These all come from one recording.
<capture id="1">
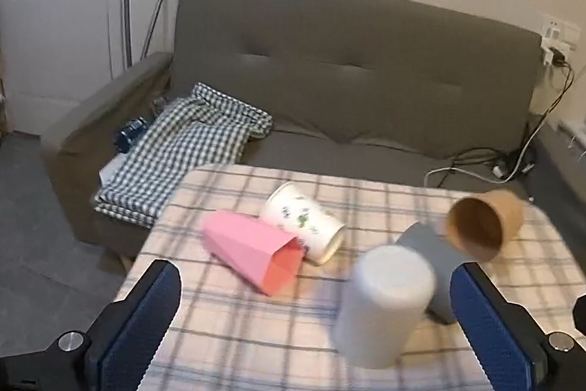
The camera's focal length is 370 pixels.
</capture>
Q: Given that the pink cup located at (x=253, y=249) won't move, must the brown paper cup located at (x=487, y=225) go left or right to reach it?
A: Left.
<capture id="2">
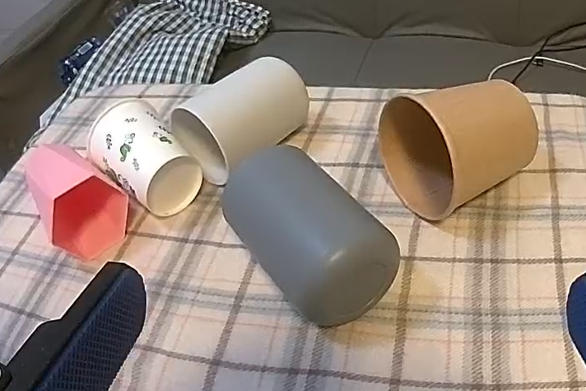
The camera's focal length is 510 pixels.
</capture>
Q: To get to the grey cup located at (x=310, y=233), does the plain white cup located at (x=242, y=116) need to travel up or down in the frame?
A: Down.
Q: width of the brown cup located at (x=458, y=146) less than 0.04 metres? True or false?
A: False.
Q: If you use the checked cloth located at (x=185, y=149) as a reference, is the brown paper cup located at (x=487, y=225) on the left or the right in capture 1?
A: Right.
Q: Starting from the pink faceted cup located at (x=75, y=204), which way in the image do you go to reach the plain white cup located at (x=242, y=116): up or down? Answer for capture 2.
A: Up.
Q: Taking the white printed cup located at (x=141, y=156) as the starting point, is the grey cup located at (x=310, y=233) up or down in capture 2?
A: Down.
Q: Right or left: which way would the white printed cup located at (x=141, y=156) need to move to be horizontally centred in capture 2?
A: Right.
